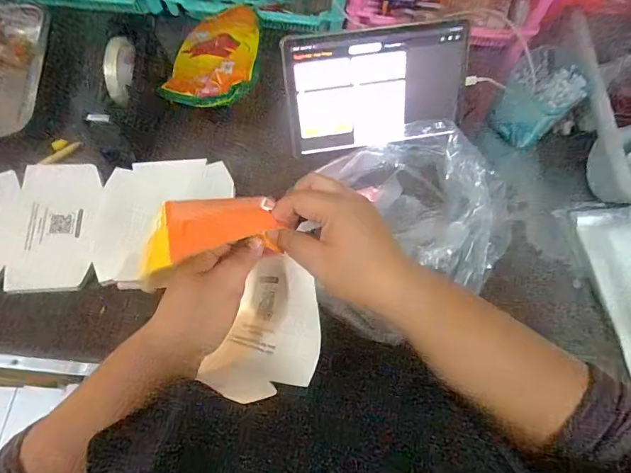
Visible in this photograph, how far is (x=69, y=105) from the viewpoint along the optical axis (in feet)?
2.217

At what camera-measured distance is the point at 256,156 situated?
2.044ft

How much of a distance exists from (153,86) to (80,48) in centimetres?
15.5

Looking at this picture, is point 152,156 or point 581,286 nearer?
point 581,286

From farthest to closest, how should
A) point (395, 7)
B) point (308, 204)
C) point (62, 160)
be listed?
point (395, 7), point (62, 160), point (308, 204)

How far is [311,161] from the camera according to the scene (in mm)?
615

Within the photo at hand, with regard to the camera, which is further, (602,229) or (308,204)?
(602,229)

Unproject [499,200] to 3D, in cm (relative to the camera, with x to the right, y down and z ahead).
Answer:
(24.9, -4.9, 55.9)

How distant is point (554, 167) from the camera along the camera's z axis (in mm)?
622

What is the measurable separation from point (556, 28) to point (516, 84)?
12.6cm

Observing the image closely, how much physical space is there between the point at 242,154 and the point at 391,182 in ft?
0.751

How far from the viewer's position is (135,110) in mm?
618

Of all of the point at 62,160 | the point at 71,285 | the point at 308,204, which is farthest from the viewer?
the point at 62,160

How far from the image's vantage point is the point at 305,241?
0.300 meters

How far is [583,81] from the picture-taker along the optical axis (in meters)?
0.578

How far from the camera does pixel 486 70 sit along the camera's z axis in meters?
0.679

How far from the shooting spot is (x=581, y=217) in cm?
58.9

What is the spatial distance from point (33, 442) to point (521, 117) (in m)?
0.684

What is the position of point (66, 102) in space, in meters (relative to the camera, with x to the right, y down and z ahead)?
(-0.404, -0.219, 0.674)

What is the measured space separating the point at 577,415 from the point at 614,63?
59.9 centimetres

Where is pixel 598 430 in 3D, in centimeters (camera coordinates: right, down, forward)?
(17.5, 12.0, 25.6)

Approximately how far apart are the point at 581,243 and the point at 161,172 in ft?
1.967

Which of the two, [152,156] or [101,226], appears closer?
[101,226]
